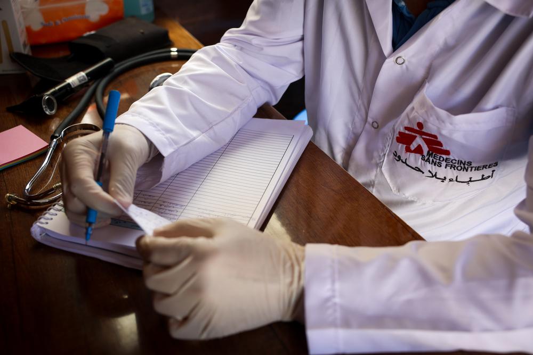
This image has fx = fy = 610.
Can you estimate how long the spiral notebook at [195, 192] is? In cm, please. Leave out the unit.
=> 26.9
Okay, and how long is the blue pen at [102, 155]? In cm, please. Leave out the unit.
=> 14.1
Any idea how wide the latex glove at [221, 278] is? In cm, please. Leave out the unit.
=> 9.2
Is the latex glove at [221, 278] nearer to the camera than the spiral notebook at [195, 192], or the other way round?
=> latex glove
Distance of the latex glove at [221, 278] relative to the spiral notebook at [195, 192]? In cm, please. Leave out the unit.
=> 13.0
